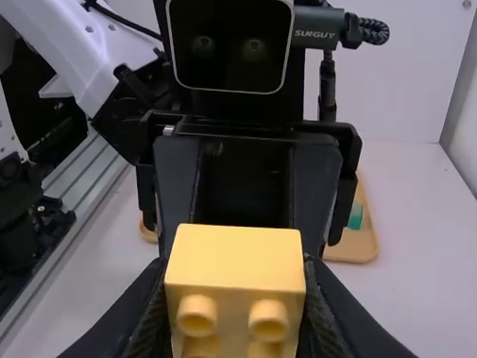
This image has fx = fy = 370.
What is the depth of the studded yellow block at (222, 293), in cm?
8.0
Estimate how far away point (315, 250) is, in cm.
11.7
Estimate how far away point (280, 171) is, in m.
0.157
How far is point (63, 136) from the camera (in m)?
1.710
